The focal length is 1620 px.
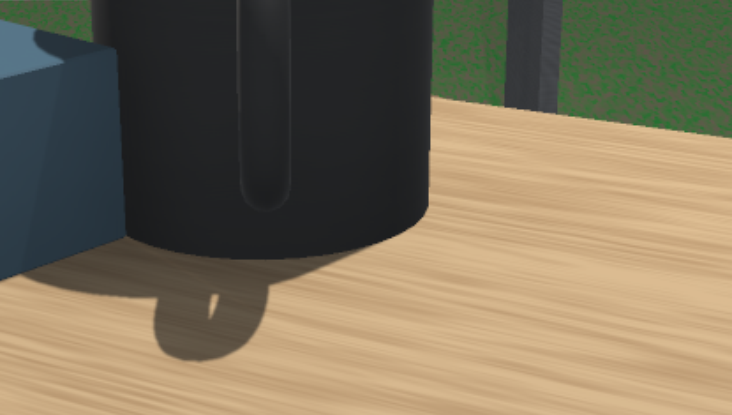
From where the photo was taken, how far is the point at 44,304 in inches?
12.70

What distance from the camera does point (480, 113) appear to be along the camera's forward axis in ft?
1.477

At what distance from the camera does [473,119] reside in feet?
1.462

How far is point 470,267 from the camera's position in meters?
0.343

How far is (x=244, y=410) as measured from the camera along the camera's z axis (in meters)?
0.280

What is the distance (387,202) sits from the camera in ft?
1.166
